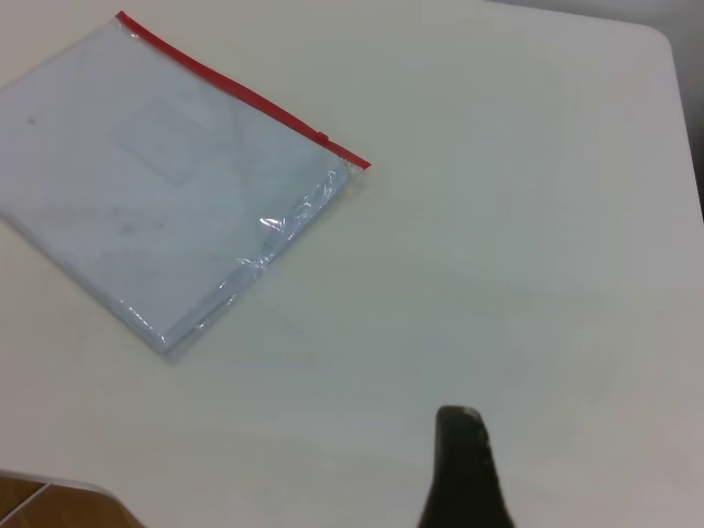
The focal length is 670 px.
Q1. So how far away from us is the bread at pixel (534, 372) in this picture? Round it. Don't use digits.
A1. no bread visible

